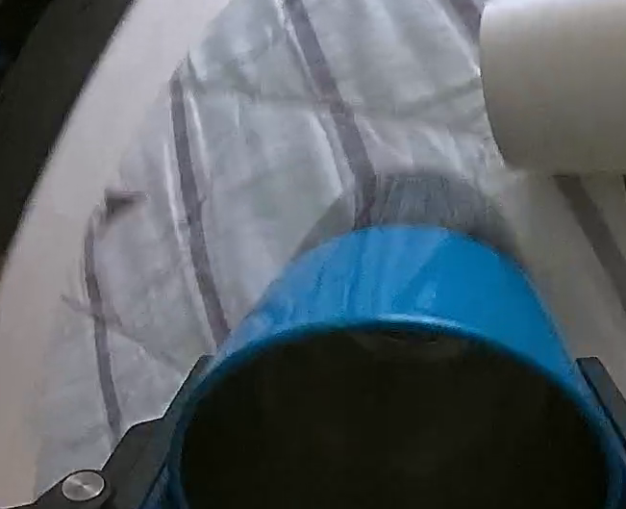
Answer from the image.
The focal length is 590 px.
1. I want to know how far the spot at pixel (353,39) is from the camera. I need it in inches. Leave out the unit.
9
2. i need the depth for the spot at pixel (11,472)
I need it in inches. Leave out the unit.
48
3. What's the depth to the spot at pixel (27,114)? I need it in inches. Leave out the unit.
52
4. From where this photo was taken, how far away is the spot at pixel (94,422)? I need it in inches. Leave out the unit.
9
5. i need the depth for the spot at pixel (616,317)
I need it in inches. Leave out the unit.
6
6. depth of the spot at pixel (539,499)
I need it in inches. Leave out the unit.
4
